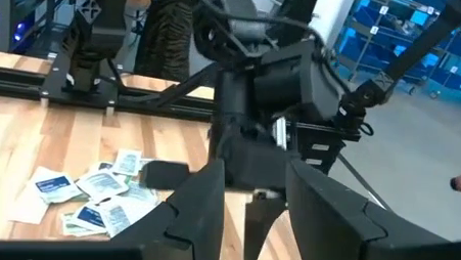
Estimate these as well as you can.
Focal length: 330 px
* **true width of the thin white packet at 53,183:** 3.9 centimetres.
